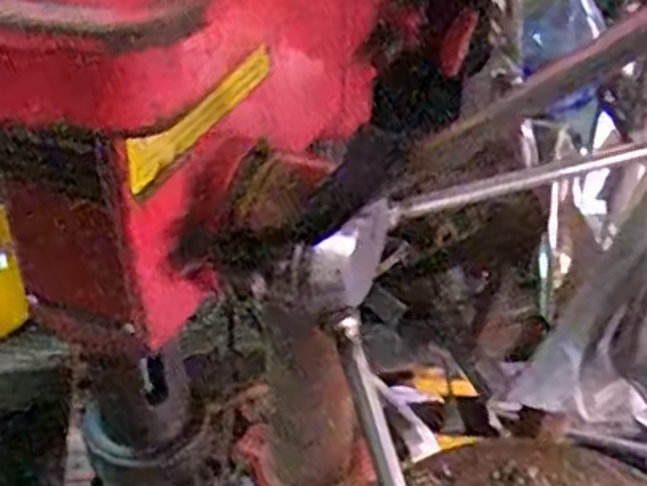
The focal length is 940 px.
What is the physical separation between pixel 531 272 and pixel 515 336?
0.07 metres

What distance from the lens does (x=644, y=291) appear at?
2.894 ft

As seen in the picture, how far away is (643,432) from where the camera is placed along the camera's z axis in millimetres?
1197

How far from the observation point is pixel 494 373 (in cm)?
100.8

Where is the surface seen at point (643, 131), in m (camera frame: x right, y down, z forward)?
(0.375, -0.130, 1.107)

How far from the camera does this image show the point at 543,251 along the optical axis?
3.155ft

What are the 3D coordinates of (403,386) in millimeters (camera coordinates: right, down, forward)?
(102, 181, 1192)

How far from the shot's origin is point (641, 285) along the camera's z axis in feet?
2.90

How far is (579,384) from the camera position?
3.139 feet

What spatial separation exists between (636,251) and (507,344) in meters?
0.18

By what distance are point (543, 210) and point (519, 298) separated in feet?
0.31

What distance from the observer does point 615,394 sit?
99.5 centimetres

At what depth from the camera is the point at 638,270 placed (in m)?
0.88

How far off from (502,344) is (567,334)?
0.08 m

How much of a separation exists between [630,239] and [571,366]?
14.7cm

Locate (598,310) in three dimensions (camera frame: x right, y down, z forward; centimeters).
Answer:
(26.4, 6.5, 90.7)

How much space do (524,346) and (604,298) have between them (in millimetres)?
122

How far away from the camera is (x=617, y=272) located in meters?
0.89
